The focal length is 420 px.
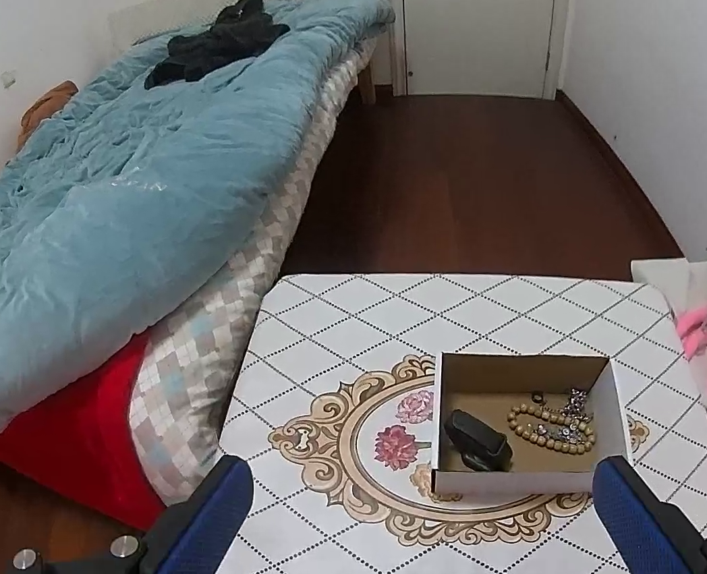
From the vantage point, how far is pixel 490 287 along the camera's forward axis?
0.525m

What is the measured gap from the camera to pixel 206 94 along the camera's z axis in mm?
1081

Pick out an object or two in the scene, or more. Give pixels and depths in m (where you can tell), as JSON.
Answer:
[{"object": "black watch", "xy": [478, 436], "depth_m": 0.337}, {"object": "silvery chain", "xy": [573, 419]}, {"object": "small cardboard box", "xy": [523, 419], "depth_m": 0.391}]

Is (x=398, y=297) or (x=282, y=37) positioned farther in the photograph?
(x=282, y=37)

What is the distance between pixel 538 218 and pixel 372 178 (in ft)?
2.118

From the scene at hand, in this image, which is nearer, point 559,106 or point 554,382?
point 554,382

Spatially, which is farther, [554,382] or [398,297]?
[398,297]

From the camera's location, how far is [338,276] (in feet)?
1.896

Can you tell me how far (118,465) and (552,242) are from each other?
1297mm

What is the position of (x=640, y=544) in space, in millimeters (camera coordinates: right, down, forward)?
(64, 58, 63)

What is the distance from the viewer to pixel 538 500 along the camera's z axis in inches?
12.97

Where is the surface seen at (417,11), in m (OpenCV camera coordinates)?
(0.268, -1.467, 1.824)

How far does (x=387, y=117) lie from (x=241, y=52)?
924mm

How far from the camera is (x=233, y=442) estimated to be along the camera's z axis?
42.4 cm

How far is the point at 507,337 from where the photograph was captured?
0.468 metres

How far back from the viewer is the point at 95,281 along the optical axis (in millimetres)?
429

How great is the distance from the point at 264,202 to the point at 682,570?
678 mm

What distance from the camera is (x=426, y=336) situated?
488mm
